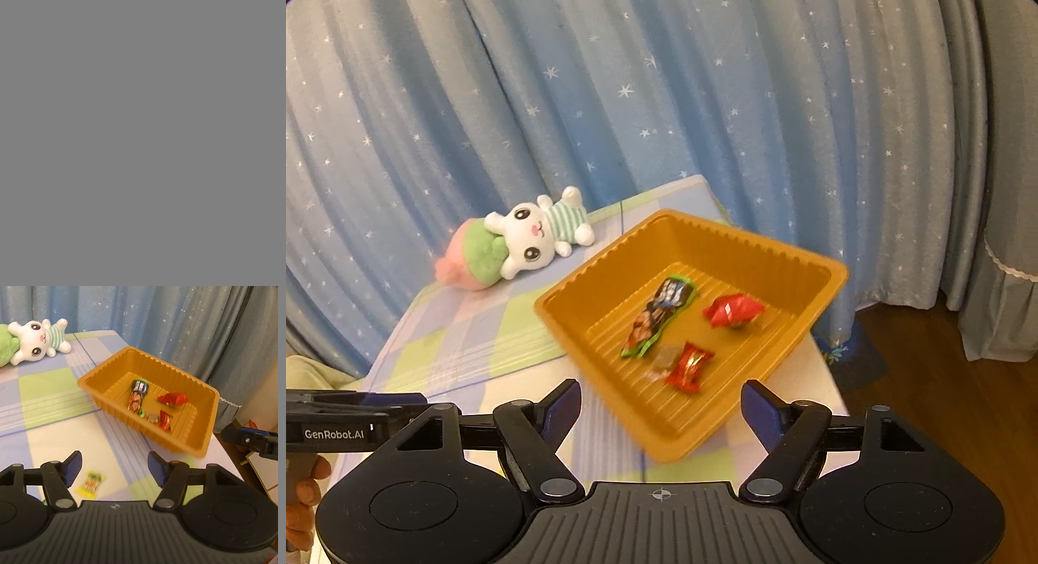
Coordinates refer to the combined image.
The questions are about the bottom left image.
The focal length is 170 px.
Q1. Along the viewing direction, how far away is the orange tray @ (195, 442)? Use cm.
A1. 30.4 cm

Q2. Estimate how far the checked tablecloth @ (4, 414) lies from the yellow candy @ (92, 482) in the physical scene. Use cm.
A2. 24.4 cm

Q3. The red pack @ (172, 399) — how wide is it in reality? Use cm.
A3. 3.2 cm

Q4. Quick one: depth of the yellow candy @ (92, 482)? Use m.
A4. 0.258 m

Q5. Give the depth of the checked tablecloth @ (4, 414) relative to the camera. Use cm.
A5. 32.6 cm

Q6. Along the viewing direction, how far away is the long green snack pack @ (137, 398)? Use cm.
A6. 36.9 cm

